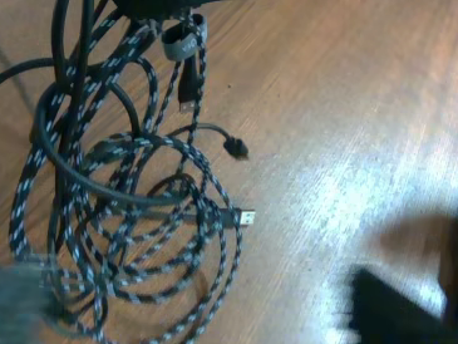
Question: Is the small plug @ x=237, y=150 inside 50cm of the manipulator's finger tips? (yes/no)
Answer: yes

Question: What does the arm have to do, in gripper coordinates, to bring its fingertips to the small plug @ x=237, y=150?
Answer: 3.5cm right; 10.2cm down; 26.1cm forward

